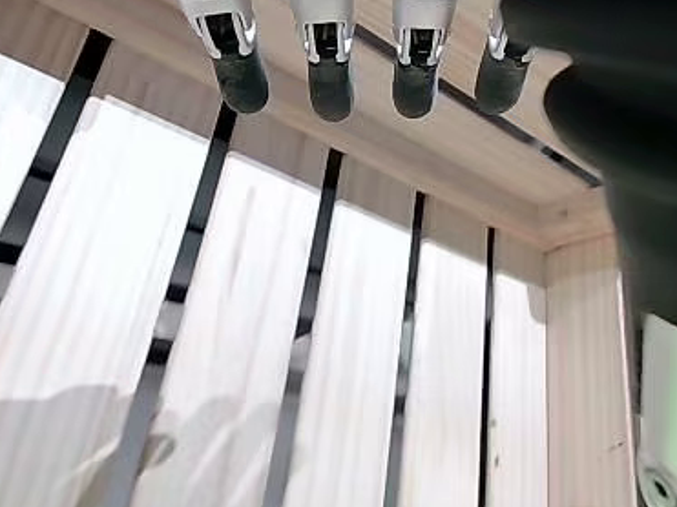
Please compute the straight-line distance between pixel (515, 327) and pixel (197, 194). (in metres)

0.253 m

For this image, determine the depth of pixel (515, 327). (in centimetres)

42.8 cm

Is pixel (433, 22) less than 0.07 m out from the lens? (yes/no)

No

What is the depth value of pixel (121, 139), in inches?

12.2 in

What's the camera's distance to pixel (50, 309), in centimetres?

27.6 cm

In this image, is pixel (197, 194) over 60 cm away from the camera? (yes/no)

No

